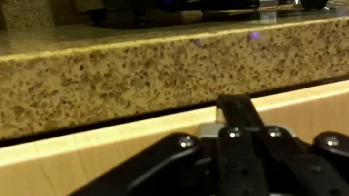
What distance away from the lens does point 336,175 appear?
97mm

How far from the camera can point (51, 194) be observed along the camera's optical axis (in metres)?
0.154

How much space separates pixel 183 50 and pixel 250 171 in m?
0.103

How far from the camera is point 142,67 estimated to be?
18.3cm

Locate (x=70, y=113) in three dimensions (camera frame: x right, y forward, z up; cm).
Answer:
(-5.2, 17.4, -0.7)

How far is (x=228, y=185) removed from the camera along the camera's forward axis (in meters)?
0.092

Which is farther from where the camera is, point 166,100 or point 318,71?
point 318,71

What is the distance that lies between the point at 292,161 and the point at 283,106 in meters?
0.091

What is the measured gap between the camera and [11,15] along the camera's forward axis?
2.301 feet

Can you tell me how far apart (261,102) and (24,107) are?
12.3 cm

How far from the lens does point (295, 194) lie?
0.098 metres

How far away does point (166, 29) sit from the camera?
0.253 metres

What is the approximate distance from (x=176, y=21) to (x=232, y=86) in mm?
151

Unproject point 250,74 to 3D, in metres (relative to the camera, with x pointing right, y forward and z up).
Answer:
(0.046, 0.208, 0.014)

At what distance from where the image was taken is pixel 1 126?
164 millimetres

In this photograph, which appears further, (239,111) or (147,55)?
(147,55)

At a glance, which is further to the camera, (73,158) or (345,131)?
(345,131)
